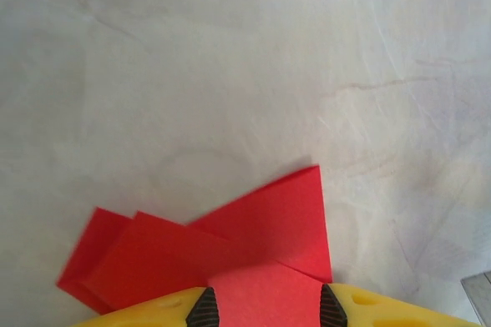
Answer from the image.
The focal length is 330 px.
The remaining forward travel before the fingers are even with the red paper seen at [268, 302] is 11 millimetres.
